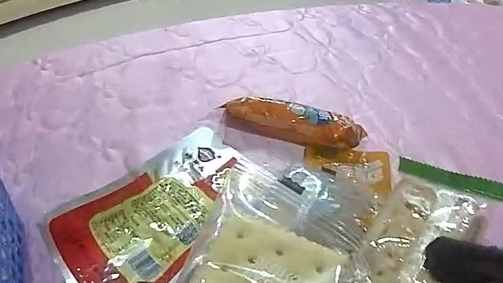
If you cut the photo vertically between the orange sausage pack and the red pouch, would the red pouch be on the left-hand piece? yes
If the red pouch is to end up where the orange sausage pack is now, must it go left or right in the camera view? right
